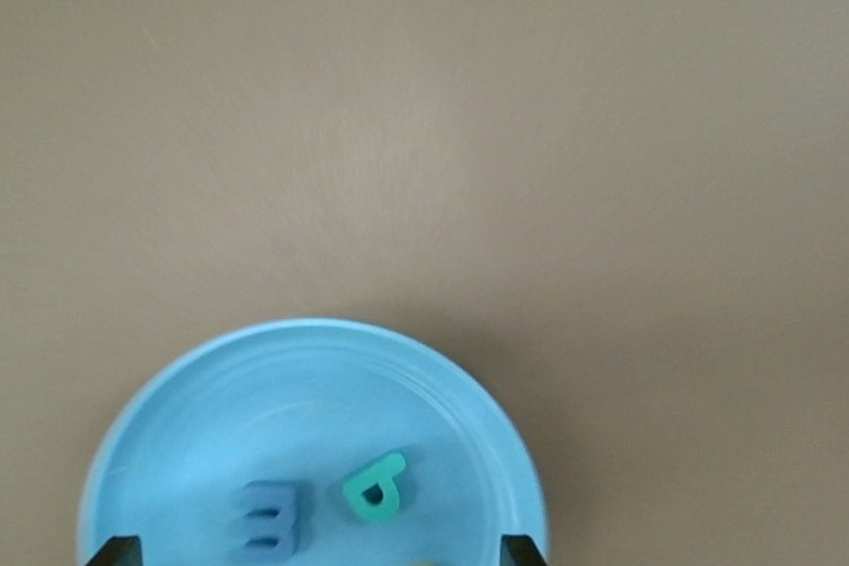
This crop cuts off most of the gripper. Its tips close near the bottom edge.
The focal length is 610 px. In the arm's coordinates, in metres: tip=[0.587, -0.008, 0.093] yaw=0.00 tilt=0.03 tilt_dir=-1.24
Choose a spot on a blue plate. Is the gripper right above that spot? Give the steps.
Blue plate: at (299, 402)
Where the gripper would land: (335, 435)
Offset right in the picture ≈ -0.015 m
Offset up in the picture ≈ 0.014 m
Picture right, in the arm's axes = (cos(yaw), sin(yaw)) = (cos(0.00), sin(0.00)) = (1.000, 0.000)
Picture up, in the arm's axes = (-sin(yaw), cos(yaw)) = (0.000, 1.000)
Move = offset right × picture right + offset up × picture up = -0.015 × (1.000, 0.000) + 0.014 × (0.000, 1.000) = (-0.015, 0.014) m
Goal = tip + move = (0.587, -0.008) + (-0.015, 0.014) = (0.572, 0.006) m
Length of the move = √((-0.015)² + 0.014²) = 0.021 m
Lined up (within 0.02 m)? 0.021 ≥ 0.02, so no
